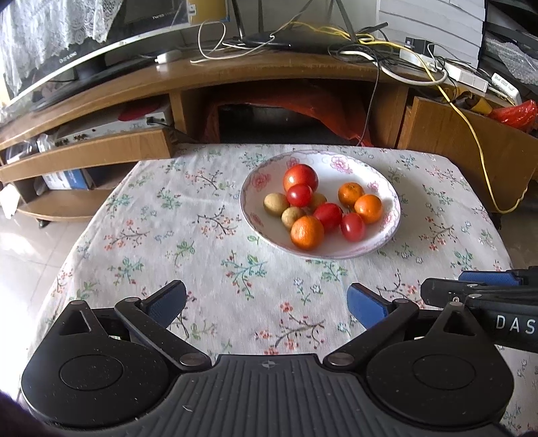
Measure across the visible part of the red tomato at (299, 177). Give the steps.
Physical size: about 4.0 cm
Edge pixels: (283, 178), (317, 177)
Size in the image = sqrt((317 - 283)^2 + (178 - 177)^2) = 34 px
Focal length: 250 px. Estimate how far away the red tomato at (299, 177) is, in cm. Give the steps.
Distance = focal length * physical size / size in the image = 250 * 4.0 / 34 = 29.4 cm
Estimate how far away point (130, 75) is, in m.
0.422
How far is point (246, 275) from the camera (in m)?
0.244
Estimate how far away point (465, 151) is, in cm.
35.4
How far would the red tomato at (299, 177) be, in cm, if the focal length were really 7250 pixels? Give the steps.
Distance = focal length * physical size / size in the image = 7250 * 4.0 / 34 = 852.9 cm
